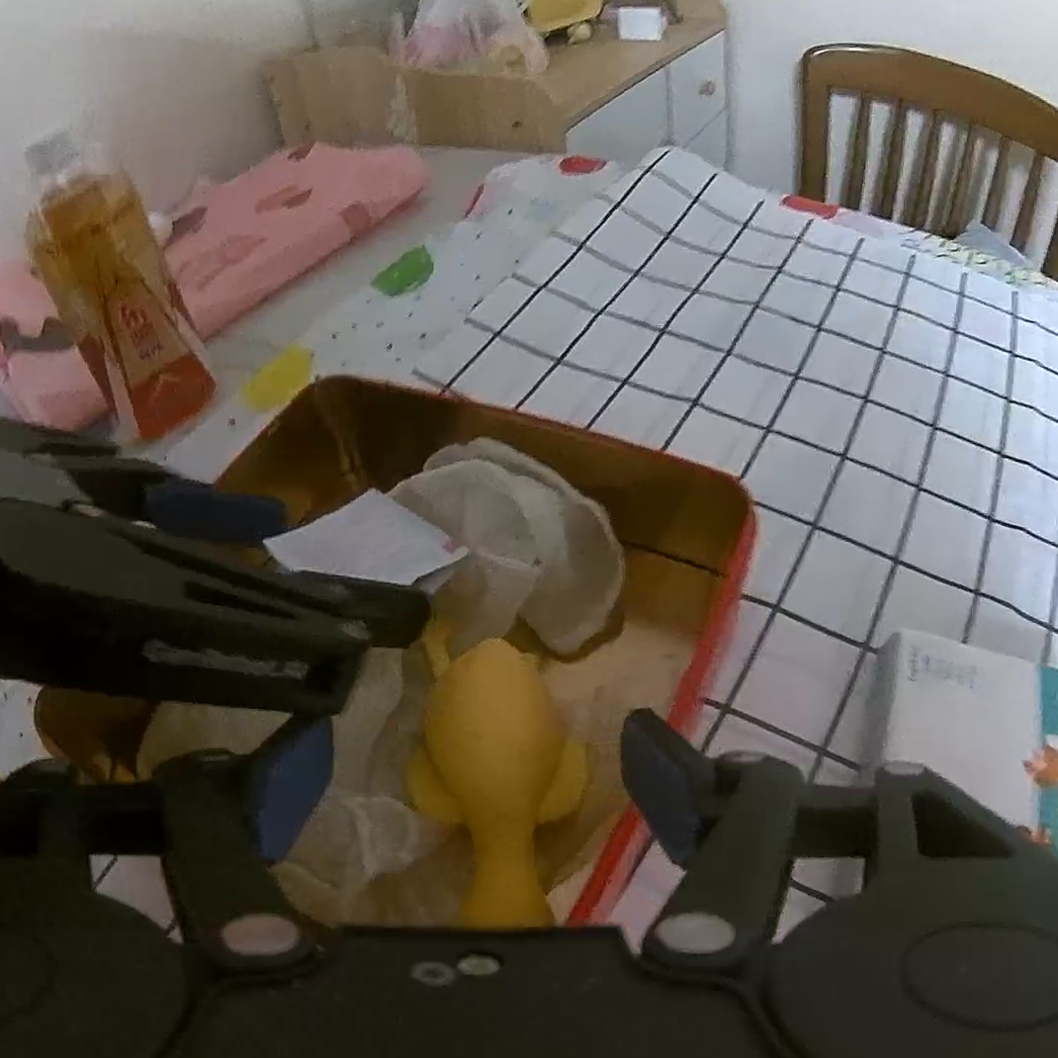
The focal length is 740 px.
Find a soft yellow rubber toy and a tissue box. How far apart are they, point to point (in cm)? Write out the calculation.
Soft yellow rubber toy: at (494, 767), depth ≈ 20.4 cm
Tissue box: at (1000, 723), depth ≈ 19.7 cm
Offset in the image plane ≈ 16.9 cm
Depth offset = 20.4 − 19.7 = 0.7 cm
Total distance = √(offset in the image plane² + depth offset²) = √(16.9² + 0.7²) = 16.9 cm
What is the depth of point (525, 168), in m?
0.528
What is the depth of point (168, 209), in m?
0.637
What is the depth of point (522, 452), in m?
0.273
